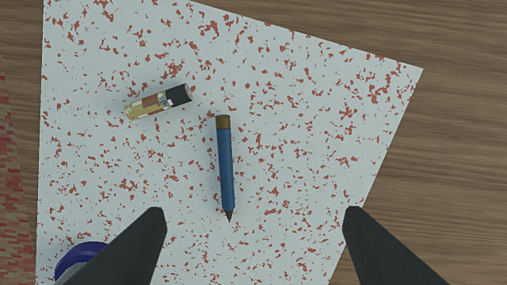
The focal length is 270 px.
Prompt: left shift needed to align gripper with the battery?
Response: Yes

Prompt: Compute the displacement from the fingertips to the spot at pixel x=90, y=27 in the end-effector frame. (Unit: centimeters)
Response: Left: 15.5 centimeters; up: 5.1 centimeters; forward: 19.4 centimeters

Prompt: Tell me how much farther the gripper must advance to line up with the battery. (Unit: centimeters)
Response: 16.0 centimeters

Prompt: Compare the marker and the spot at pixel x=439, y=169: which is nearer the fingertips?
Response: The marker

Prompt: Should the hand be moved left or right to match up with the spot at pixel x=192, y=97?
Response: Left

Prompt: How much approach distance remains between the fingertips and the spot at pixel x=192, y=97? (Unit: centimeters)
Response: 17.4 centimeters

